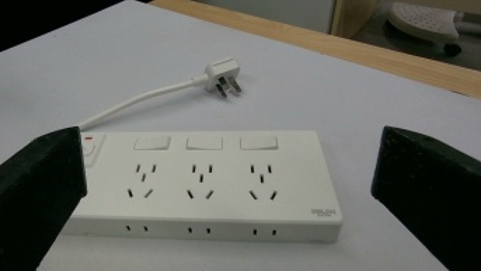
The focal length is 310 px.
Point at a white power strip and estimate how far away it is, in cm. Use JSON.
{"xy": [201, 183], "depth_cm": 22.1}
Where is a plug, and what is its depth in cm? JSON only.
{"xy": [222, 77], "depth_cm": 32.7}
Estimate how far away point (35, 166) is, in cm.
7.0
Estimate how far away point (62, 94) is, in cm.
37.0
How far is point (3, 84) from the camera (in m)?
0.400
